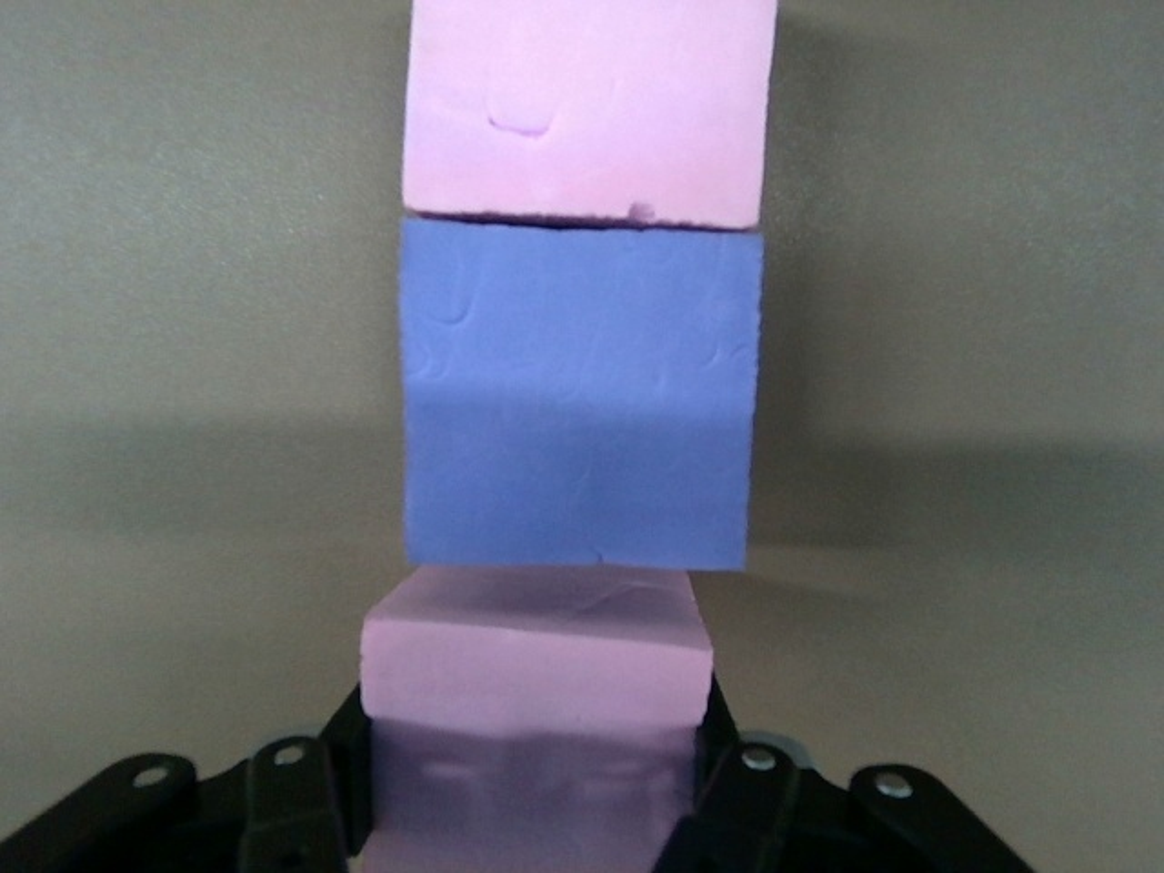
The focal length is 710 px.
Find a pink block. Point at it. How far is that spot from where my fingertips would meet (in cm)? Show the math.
Where the fingertips would meet: pixel (543, 710), depth ≈ 16.4 cm
Pink block: pixel (535, 695), depth ≈ 11.7 cm
Ahead = object depth - fingertip depth = 11.7 - 16.4 = -4.7 cm
Right of the fingertips ≈ 0.2 cm
Down from the fingertips ≈ -2.0 cm
Total distance = √(ahead² + right² + down²) = √((-4.7)² + 0.2² + (-2.0)²) = 5.1 cm
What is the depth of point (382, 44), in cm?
16.4
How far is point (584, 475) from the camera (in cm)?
11.8
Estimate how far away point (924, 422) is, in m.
0.177
